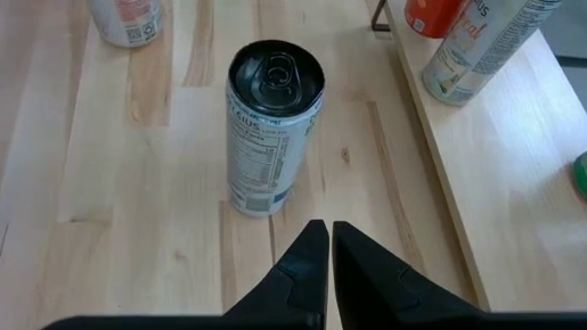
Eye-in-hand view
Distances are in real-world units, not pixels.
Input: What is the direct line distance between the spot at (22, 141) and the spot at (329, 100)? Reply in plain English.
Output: Around 29.6 cm.
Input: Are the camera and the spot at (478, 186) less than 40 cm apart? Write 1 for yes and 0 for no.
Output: 1
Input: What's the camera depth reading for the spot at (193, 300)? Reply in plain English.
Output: About 29.2 cm.
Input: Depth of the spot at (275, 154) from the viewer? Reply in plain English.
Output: The camera is 23.1 cm from the spot at (275, 154).
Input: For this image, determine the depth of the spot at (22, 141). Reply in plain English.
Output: Estimated at 33.4 cm.
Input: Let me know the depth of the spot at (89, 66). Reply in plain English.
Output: The camera is 38.2 cm from the spot at (89, 66).
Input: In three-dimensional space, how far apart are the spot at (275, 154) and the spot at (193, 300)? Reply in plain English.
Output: I get 14.7 cm.
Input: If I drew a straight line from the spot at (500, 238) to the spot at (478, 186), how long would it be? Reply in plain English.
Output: Close to 5.0 cm.
